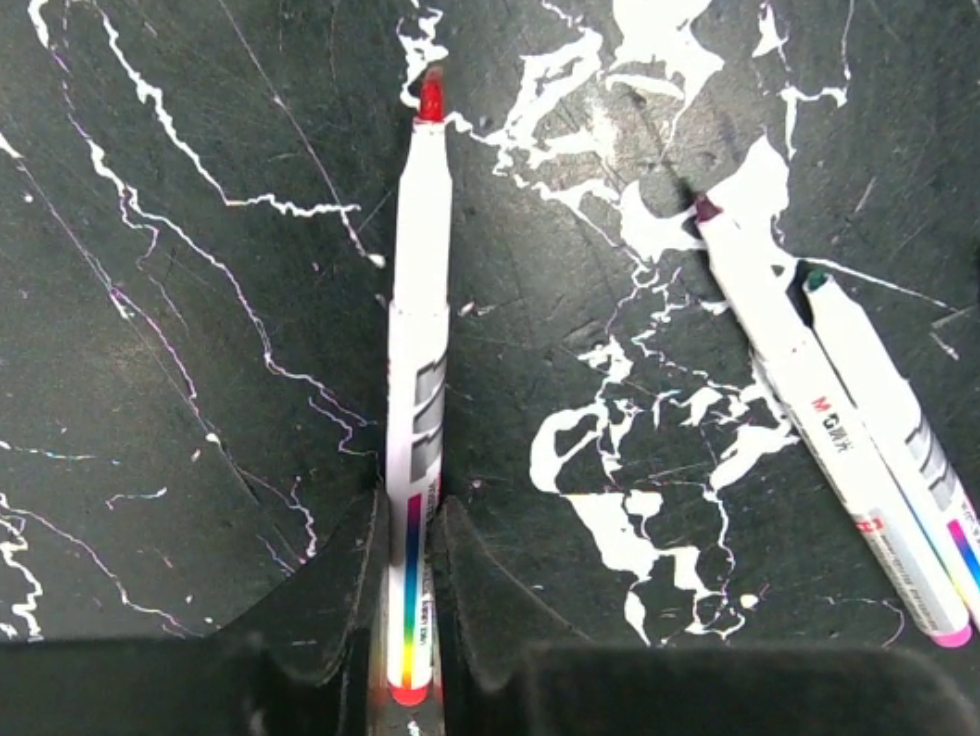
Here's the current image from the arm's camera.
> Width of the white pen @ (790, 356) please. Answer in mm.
Best guess: 10 mm.
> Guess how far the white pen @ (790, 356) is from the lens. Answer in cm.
Looks like 12.6 cm.
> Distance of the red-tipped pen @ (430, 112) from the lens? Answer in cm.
I'd say 10.7 cm.
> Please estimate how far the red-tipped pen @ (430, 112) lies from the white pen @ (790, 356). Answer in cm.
I get 7.4 cm.
